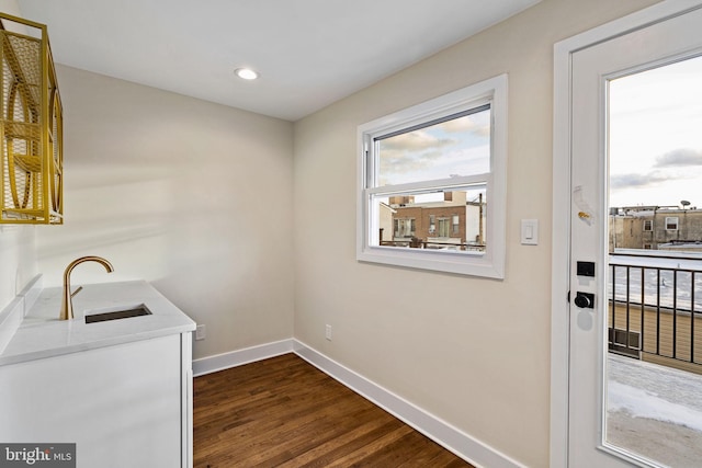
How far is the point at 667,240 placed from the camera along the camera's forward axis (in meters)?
1.30

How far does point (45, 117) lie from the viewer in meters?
1.10

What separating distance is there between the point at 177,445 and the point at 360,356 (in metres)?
1.47

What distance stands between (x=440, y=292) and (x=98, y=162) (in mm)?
2589

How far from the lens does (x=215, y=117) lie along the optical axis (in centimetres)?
296

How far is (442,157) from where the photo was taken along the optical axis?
216cm

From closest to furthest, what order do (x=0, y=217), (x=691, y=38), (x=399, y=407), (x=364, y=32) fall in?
(x=0, y=217)
(x=691, y=38)
(x=364, y=32)
(x=399, y=407)

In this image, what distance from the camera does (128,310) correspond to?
1872 millimetres

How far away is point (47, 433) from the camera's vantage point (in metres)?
1.19

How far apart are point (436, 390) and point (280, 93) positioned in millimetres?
2474

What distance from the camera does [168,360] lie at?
1.42 meters

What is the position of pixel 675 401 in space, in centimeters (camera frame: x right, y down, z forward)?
(122, 63, 127)

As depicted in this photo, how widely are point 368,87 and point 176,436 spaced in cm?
245

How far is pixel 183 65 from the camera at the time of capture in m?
2.29

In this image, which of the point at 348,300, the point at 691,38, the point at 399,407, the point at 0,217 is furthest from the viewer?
the point at 348,300

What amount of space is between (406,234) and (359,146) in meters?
0.80

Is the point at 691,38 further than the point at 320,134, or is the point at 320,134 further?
the point at 320,134

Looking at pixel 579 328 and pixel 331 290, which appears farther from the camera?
pixel 331 290

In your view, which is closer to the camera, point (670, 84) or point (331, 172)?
point (670, 84)

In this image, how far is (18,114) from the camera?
1250mm

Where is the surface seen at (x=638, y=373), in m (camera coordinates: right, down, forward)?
(1.16, 0.56, 1.36)

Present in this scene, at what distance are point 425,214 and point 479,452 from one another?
1412 millimetres

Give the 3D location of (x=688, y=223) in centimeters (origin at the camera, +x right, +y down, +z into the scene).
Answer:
(125, -4, 125)
